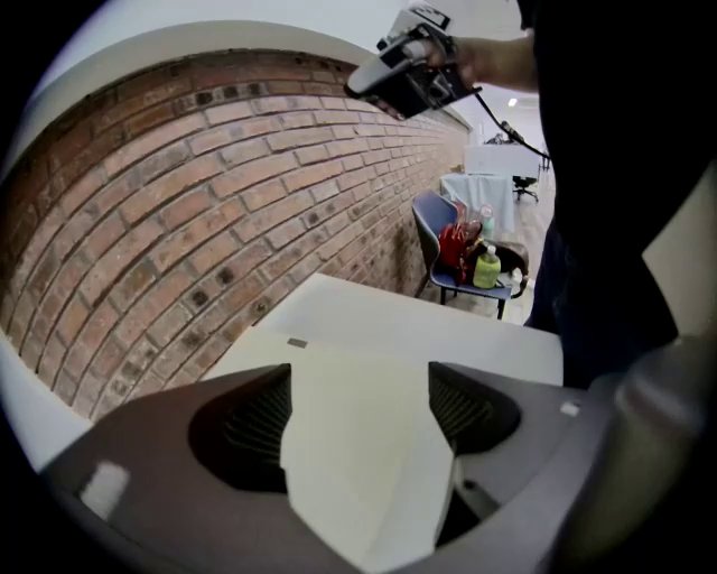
| the blue chair range from camera | 29.7 in. |
| viewer distance to the green bottle at (487, 268) | 23.4 in. |
